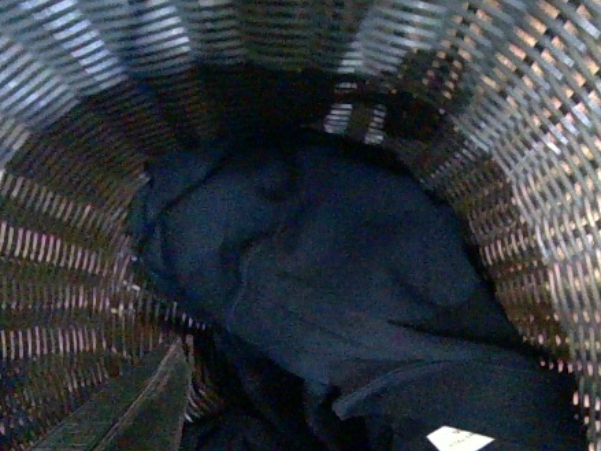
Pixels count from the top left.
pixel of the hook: Hook not visible.
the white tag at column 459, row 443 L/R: Right.
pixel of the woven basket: column 600, row 93
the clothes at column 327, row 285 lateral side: Left.
